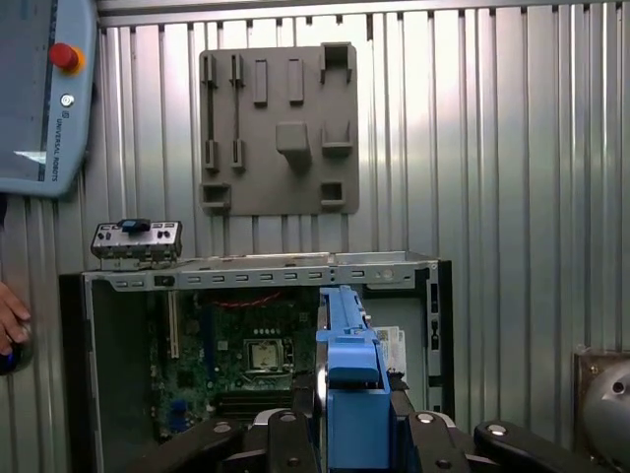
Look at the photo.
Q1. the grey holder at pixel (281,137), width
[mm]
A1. 202

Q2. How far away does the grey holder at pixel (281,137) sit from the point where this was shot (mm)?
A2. 372

